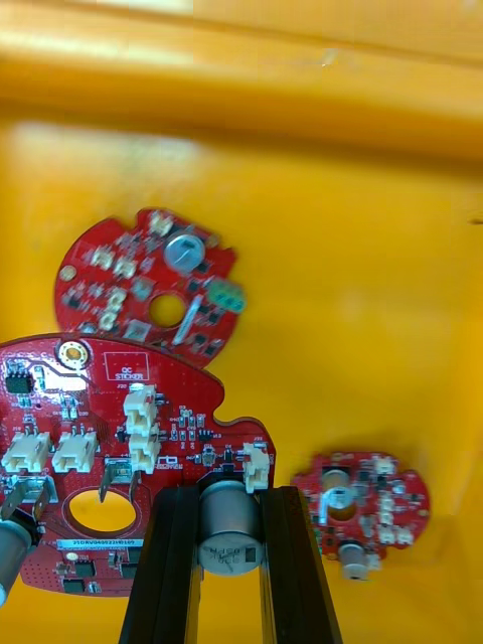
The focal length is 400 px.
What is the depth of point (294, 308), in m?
0.212
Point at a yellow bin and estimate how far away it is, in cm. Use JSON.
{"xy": [347, 177], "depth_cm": 19.0}
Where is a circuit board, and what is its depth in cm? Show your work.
Location: (115, 278)
Edges: (65, 257), (245, 304)
Span in pixels = √((245 - 65)² + (304 - 257)²) = 186 px
Actual span ≈ 8.7 cm
Depth = focal length × actual span / span in pixels = 400 × 8.7 / 186 = 18.7 cm
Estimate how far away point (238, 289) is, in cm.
20.1
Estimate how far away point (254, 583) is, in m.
0.261
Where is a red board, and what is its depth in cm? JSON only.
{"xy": [408, 499], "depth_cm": 24.1}
